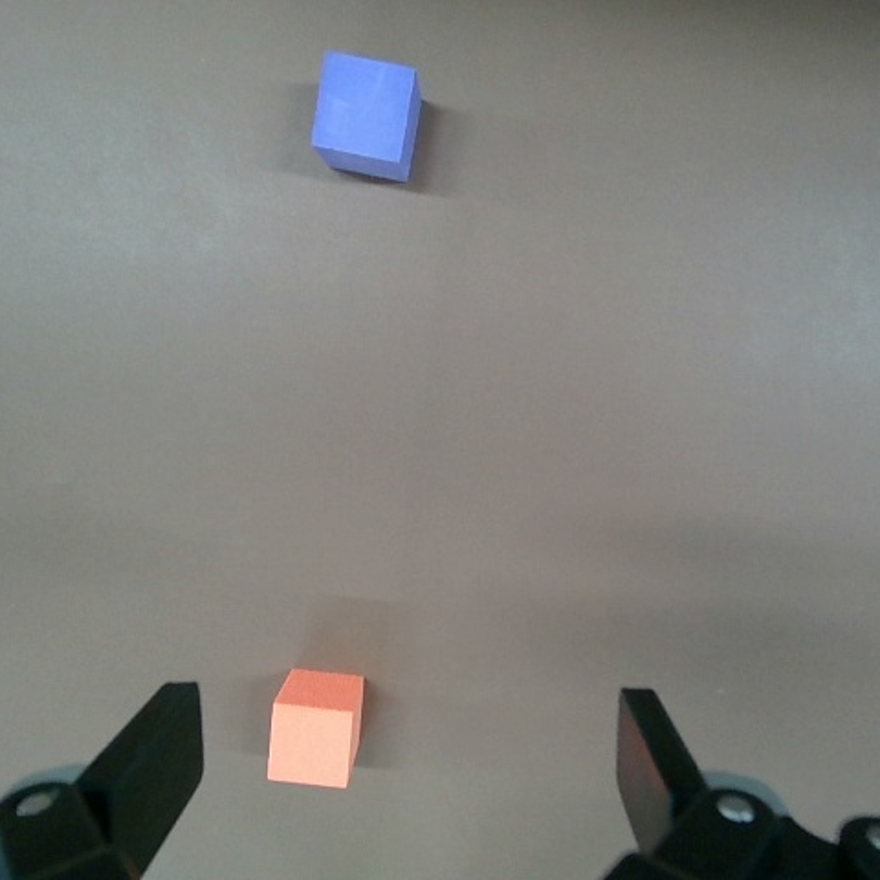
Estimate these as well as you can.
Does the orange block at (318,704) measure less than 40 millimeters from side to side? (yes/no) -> No
